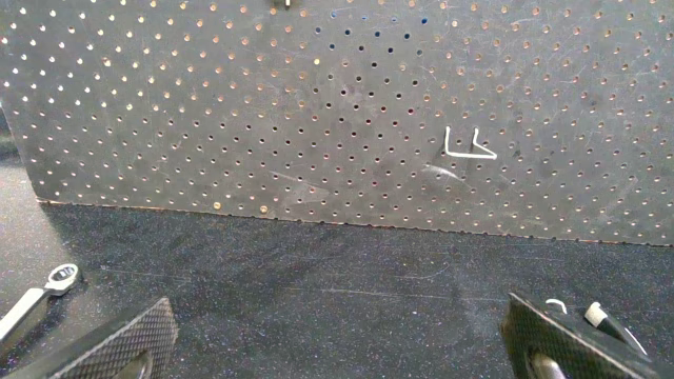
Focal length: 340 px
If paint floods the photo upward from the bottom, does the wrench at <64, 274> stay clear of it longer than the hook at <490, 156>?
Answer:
no
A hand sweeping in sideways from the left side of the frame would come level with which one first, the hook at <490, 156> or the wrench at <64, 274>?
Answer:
the wrench
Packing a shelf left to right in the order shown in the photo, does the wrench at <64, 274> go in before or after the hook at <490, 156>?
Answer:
before
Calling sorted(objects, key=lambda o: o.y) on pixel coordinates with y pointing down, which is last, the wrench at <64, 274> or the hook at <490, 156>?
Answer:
the wrench
